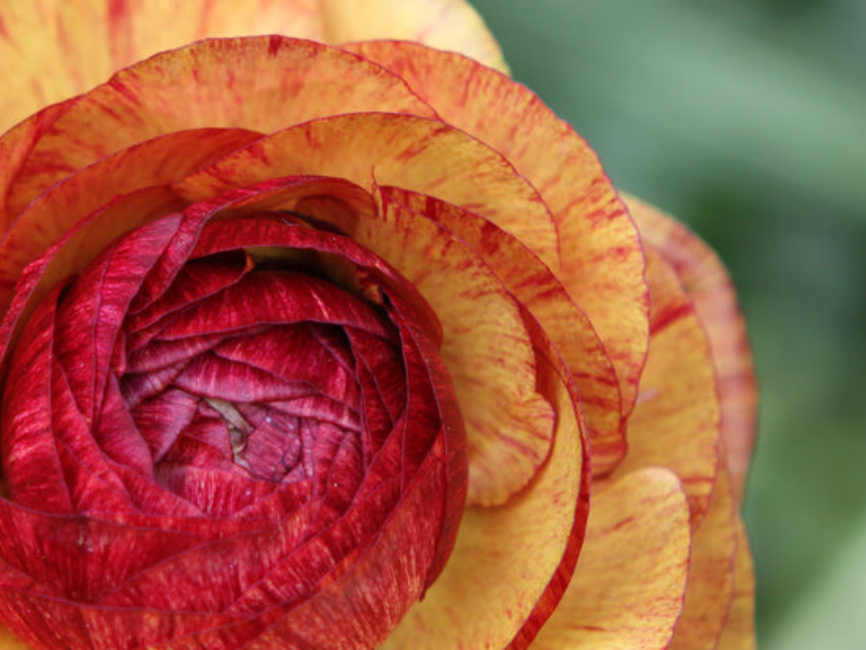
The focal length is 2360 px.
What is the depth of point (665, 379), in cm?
18.7
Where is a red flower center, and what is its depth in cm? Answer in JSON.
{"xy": [214, 462], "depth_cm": 17.5}
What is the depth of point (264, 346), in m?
0.178
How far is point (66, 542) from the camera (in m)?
0.169
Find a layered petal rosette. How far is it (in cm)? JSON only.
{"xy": [220, 478], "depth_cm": 17.4}
